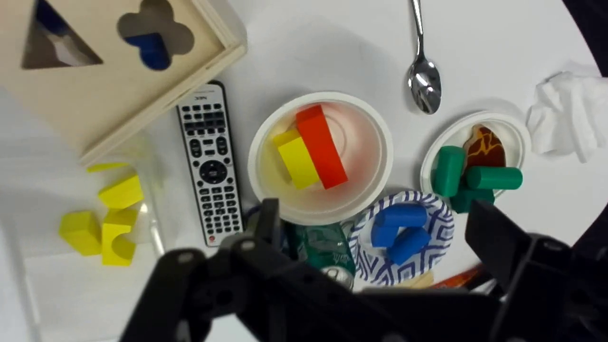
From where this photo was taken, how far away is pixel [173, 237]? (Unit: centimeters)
43.8
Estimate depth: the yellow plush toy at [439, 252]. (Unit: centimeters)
no yellow plush toy in this image
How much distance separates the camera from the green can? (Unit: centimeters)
37.1
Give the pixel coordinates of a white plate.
[454, 137]
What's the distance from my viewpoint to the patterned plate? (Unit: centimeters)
47.7
